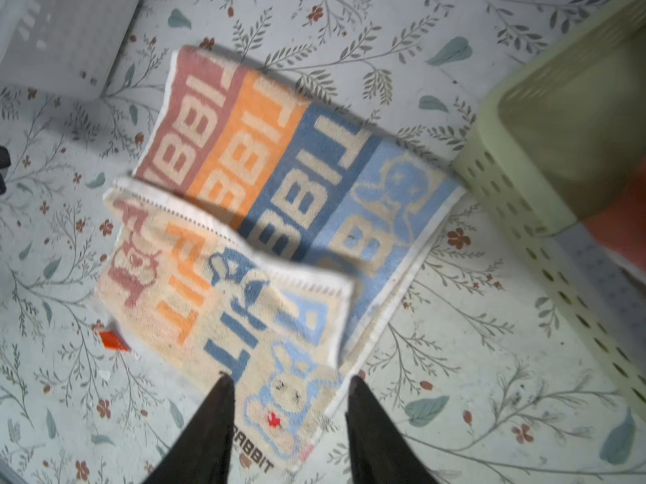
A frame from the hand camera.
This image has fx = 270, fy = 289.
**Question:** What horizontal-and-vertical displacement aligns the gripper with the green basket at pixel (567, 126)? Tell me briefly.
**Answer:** Correction is 18.9cm to the right and 6.7cm up.

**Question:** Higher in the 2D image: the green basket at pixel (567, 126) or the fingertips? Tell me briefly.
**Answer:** The green basket at pixel (567, 126) is higher in the 2D image.

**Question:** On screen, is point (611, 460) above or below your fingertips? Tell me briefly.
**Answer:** In the photo, point (611, 460) is below the fingertips.

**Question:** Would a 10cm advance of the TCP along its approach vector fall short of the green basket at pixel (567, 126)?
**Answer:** Yes

